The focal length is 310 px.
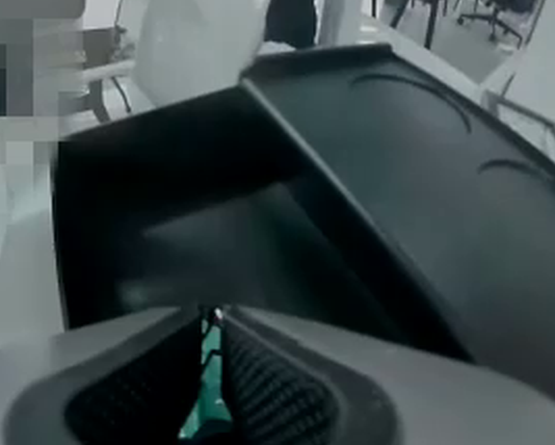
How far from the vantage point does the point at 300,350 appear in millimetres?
85

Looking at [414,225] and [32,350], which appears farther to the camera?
[414,225]

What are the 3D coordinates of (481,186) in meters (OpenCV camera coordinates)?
(0.104, -0.014, 0.150)

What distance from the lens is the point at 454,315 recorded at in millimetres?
107

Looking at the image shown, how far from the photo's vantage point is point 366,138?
6.41 inches

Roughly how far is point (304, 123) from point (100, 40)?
896mm

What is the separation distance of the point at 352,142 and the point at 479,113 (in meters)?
0.108

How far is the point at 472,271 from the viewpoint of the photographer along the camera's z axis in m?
0.119

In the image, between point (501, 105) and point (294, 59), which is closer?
point (294, 59)

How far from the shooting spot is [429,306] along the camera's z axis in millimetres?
111

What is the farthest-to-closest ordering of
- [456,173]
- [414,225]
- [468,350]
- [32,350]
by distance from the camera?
[456,173]
[414,225]
[468,350]
[32,350]

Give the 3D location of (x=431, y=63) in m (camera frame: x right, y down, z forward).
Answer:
(0.463, -0.434, 0.804)

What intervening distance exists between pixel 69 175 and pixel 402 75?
241 mm

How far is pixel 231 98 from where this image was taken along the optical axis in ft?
0.626

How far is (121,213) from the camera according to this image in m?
0.194

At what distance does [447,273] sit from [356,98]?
0.391ft

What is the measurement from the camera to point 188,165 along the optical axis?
0.662 ft

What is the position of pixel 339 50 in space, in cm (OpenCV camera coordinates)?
(5.1, -12.5, 21.1)

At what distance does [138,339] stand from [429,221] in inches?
4.67

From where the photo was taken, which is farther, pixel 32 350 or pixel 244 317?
pixel 244 317

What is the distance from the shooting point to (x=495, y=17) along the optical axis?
7.807 feet

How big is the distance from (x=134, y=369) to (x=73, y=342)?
0.062 feet

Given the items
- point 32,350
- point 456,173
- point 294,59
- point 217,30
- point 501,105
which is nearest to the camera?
point 32,350
